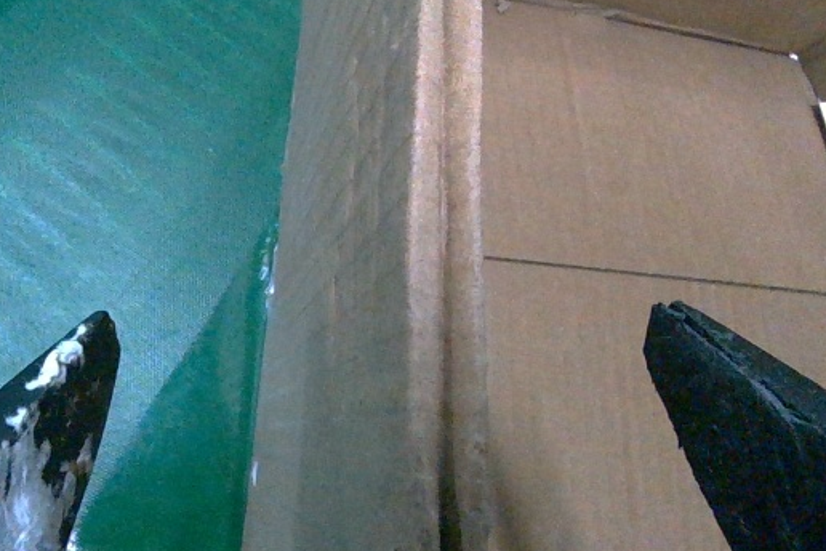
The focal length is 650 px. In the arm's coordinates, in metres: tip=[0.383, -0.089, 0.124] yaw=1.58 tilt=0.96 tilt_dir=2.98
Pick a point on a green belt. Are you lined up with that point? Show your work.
Green belt: pixel (2, 108)
Spot straight below the gripper: (391, 332)
Gap right in the image ≈ -0.114 m
Gap up in the image ≈ 0.124 m
Image right, in the arm's axes = (cos(yaw), sin(yaw)) = (cos(1.58), sin(1.58)) = (-0.009, 1.000)
Image up, in the arm's axes = (-sin(yaw), cos(yaw)) = (-1.000, -0.009)
Move = gap right × image right + gap up × image up = -0.114 × (-0.009, 1.000) + 0.124 × (-1.000, -0.009) = (-0.123, -0.115) m
Goal = tip + move = (0.383, -0.089) + (-0.123, -0.115) = (0.260, -0.204) m
Length of the move = √((-0.123)² + (-0.115)²) = 0.168 m
Lined up (within 0.02 m)? 0.168 ≥ 0.02, so no
